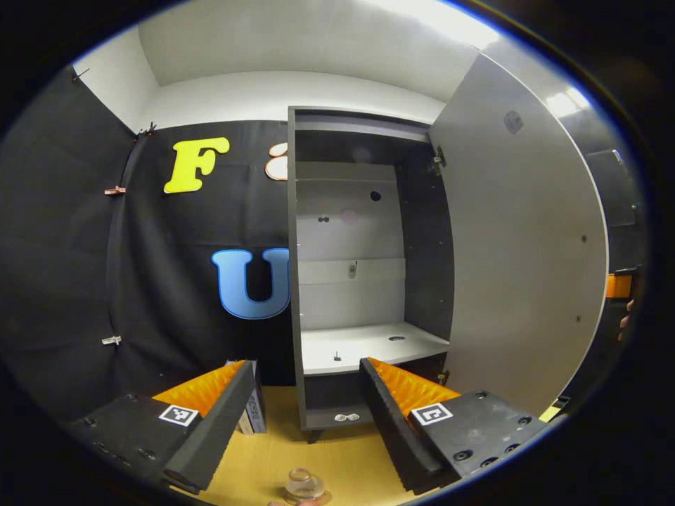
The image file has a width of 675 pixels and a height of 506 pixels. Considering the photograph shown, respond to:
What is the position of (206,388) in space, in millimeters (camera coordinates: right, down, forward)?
(-72, 90, 90)

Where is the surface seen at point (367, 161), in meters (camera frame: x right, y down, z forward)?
(0.114, -0.361, 0.729)

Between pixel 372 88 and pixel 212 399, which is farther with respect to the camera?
pixel 372 88

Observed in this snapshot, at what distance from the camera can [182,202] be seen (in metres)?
0.73

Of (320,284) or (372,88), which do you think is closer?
(320,284)

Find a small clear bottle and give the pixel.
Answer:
[304, 483]

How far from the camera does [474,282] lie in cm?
40.8

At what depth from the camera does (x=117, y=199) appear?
1.945 ft

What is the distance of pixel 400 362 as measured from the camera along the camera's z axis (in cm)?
42.8

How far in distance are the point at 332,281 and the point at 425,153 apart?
20.45 inches

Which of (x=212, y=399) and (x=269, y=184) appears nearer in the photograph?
(x=212, y=399)

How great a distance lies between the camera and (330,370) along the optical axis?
0.40 m

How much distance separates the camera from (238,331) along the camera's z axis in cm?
75.8

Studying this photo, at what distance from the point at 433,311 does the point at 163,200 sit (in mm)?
1080

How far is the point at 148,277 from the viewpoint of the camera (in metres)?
0.66

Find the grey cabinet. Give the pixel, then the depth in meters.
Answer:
(368, 211), 0.743 meters

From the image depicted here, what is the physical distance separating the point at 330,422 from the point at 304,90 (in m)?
1.75

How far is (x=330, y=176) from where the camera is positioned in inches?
28.49

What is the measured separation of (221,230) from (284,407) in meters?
0.79
